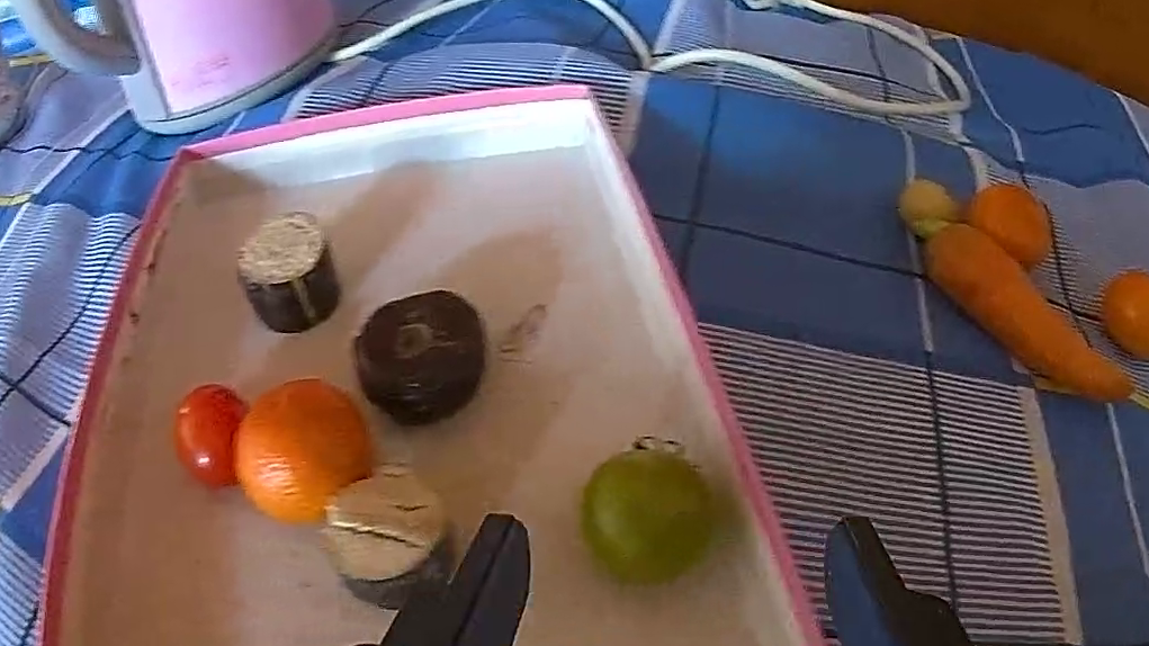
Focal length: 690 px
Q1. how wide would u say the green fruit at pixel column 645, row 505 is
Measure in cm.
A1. 3.2 cm

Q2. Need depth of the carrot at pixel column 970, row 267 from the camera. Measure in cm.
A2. I'd estimate 25.0 cm.

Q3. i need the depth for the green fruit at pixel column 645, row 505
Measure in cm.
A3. Its depth is about 15.9 cm.

